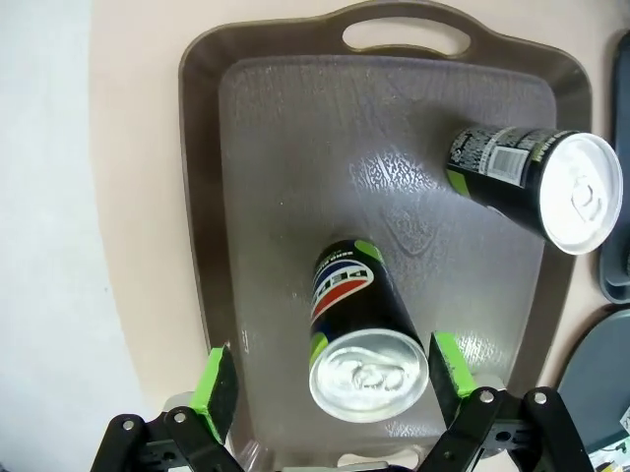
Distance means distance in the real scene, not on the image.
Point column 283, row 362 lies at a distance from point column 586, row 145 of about 0.26 m.
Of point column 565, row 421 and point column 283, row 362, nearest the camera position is point column 565, row 421.
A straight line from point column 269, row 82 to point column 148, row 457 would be 0.21 m long.
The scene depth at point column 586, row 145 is 0.11 m.
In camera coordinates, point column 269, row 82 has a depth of 0.21 m.
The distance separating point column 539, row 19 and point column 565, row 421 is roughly 0.27 m.
